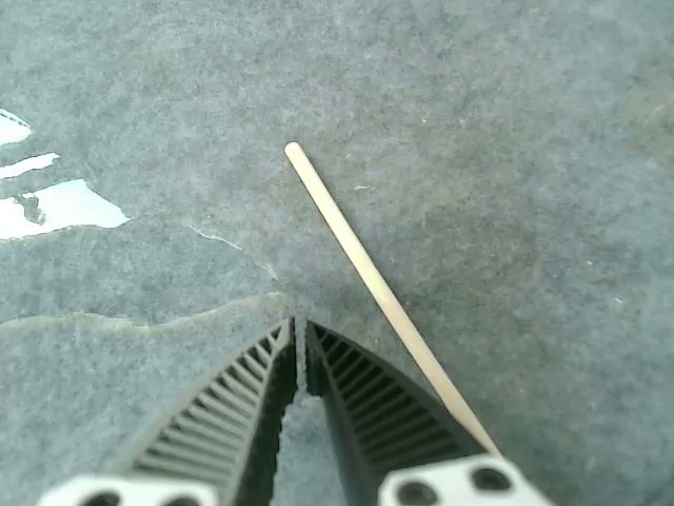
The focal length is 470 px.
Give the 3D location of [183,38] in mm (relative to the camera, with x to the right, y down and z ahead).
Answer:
(-61, -87, 193)

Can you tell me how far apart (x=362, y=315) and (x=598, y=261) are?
0.265ft

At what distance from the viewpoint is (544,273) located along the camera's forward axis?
0.160 meters

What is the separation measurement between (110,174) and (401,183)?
4.31 inches

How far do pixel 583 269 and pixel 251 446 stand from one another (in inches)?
4.97

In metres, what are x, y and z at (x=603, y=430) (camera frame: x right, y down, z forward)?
(0.083, 0.054, 0.148)

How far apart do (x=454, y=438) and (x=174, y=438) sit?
0.051 meters

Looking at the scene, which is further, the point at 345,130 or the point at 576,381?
the point at 345,130

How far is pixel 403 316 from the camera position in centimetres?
16.0

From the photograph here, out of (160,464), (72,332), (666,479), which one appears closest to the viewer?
(160,464)

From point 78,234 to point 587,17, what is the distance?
20.8 cm

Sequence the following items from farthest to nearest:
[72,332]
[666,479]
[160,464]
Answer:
[72,332]
[666,479]
[160,464]

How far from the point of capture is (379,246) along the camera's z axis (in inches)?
6.54

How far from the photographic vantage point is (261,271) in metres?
0.169

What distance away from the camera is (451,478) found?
0.242 ft

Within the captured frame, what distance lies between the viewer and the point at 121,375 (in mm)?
164

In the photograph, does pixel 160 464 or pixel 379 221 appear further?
pixel 379 221

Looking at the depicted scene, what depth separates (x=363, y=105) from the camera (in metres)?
0.179

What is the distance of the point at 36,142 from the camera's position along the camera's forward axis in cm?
18.6

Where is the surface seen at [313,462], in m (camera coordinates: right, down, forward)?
(-0.007, 0.066, 0.151)

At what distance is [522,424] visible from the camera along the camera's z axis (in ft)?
0.490
